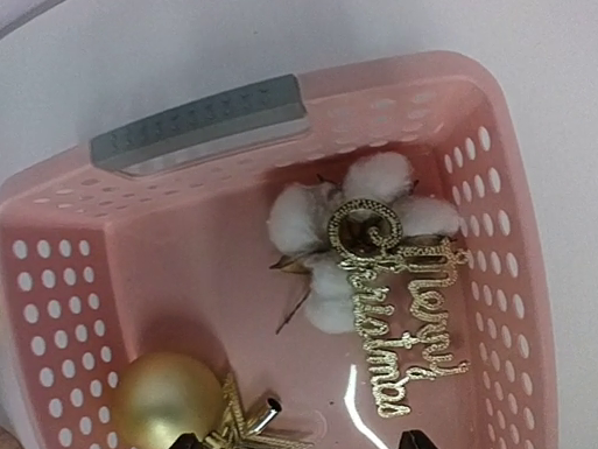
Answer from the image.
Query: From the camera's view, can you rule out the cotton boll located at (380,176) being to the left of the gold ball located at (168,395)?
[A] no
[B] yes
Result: B
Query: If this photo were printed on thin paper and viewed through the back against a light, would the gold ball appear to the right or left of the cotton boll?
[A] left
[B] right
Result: B
